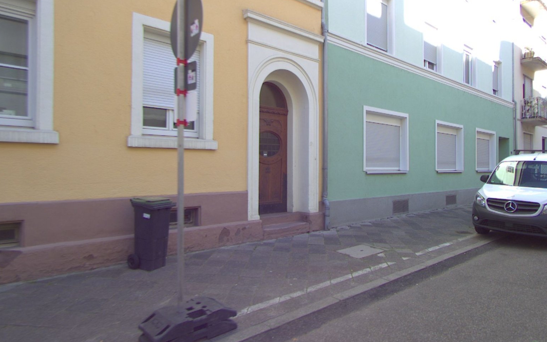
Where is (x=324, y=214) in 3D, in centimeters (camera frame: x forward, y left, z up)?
(774, -112, -93)

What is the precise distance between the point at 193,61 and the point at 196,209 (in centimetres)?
341

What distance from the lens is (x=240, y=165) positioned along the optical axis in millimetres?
6502

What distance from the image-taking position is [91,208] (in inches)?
194

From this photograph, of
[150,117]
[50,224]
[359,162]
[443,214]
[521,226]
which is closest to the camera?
[50,224]

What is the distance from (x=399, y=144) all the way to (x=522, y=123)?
437 inches

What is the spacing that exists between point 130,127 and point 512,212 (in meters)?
8.26

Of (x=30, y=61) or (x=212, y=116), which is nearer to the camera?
(x=30, y=61)

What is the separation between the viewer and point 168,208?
507cm

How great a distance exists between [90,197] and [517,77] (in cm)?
1881

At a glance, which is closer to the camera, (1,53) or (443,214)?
(1,53)

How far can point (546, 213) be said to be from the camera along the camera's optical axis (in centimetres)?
623

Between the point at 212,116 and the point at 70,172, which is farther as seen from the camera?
the point at 212,116

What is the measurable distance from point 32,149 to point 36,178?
35 cm

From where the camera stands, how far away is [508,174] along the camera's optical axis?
866 cm

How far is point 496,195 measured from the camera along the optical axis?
6851mm

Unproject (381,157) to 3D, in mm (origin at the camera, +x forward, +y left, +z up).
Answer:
(9596, -2971, 350)

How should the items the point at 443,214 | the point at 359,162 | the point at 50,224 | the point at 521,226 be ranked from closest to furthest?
the point at 50,224 < the point at 521,226 < the point at 359,162 < the point at 443,214

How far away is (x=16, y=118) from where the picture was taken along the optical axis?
15.1 feet

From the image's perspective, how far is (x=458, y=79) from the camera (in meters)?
12.1

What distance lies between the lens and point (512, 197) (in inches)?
261

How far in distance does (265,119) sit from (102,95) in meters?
3.31

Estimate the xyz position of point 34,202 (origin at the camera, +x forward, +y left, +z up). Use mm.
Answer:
(4518, 2938, -371)
